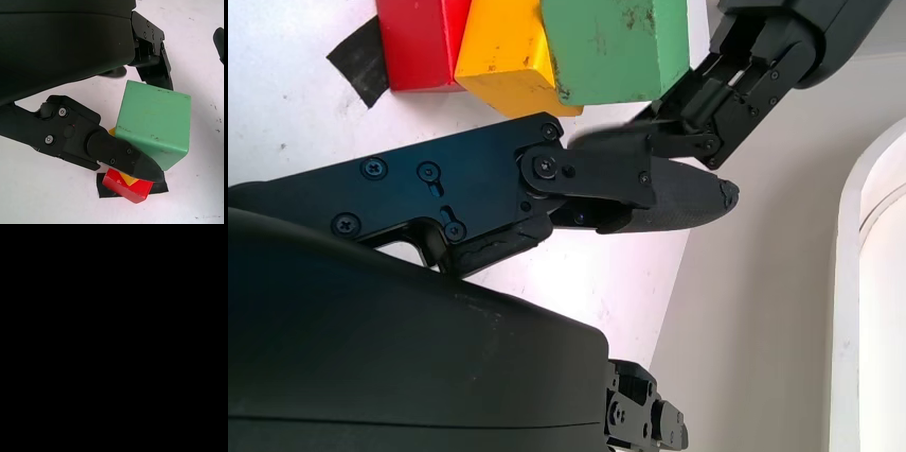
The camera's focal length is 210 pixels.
Q: Between the point at (220, 7) and the point at (177, 83), how far is it?
A: 18.3 cm
B: 10.1 cm
A: A
Q: Looking at this photo, what's the depth of the point at (11, 158)?
A: 15.6 cm
B: 24.8 cm
C: 9.7 cm
A: B
Q: Report the depth value at the point at (3, 168).
A: 34.5 cm
B: 24.4 cm
A: B
